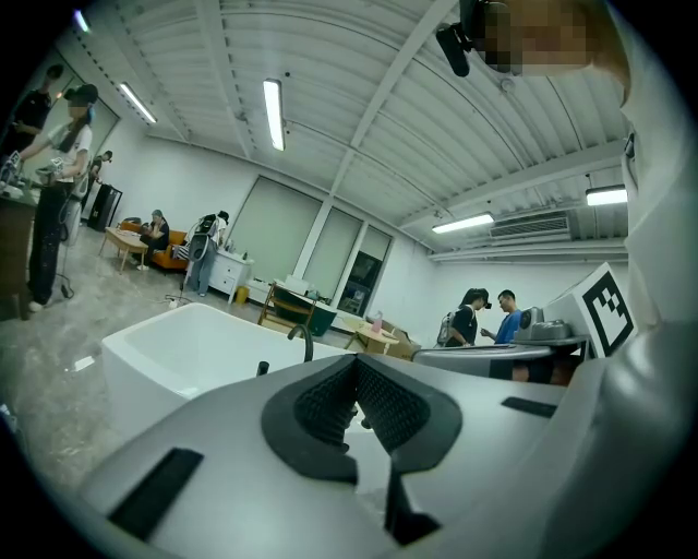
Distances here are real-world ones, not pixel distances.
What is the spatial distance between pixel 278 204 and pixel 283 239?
0.763 m

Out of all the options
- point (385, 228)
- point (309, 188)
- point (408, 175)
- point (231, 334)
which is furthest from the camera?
point (385, 228)

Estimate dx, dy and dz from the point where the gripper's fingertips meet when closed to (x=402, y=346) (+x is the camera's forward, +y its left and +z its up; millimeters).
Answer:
(2464, -866, -1122)

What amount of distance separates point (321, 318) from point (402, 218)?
2681 mm

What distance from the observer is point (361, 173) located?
8.137 feet

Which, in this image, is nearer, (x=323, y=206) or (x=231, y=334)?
(x=231, y=334)

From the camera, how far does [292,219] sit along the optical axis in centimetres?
324.0

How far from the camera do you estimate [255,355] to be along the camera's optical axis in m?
0.906

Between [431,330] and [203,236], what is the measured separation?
491.5cm

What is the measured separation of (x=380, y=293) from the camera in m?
3.768

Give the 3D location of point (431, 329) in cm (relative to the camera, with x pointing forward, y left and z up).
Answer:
(368.3, -196.1, -128.1)

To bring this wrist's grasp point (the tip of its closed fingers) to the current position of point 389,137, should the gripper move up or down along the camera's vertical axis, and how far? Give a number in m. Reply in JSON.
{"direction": "up", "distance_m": 1.748}

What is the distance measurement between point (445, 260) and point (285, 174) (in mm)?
4250

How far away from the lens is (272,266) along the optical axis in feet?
10.354

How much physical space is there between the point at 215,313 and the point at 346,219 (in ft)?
10.550

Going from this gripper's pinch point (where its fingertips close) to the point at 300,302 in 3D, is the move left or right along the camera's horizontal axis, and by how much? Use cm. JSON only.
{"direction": "left", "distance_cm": 80.9}

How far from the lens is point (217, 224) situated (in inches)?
83.81

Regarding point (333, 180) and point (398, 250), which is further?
point (398, 250)

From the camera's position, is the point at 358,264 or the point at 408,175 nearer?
the point at 408,175

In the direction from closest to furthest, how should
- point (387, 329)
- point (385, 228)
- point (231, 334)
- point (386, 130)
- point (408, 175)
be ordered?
point (231, 334), point (386, 130), point (408, 175), point (387, 329), point (385, 228)

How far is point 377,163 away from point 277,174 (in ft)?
7.703

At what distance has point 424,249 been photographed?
13.553ft

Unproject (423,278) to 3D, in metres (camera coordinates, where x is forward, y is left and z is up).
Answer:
(4.126, -1.917, -0.058)

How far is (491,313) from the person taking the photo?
2.528m

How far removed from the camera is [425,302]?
417.5 cm

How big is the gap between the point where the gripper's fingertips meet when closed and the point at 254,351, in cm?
109.3

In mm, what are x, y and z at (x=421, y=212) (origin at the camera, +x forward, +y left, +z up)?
(2865, -1337, 1222)
